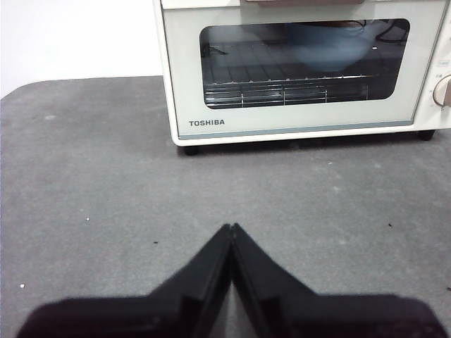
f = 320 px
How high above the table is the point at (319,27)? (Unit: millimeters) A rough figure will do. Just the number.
148
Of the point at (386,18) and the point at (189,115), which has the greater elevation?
point at (386,18)
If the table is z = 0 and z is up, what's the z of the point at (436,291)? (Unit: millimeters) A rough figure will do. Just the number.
0
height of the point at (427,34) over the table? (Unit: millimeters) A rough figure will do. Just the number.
138
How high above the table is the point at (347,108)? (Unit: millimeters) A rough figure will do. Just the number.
59
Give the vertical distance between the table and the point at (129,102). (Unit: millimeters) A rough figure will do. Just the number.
0
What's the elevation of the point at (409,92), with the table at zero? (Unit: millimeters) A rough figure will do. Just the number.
76
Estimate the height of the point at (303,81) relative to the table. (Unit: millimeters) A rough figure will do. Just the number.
93
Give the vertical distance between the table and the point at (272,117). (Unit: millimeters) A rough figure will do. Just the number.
53
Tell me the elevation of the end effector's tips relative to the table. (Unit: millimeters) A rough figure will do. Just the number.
115
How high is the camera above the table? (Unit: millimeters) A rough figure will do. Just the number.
208
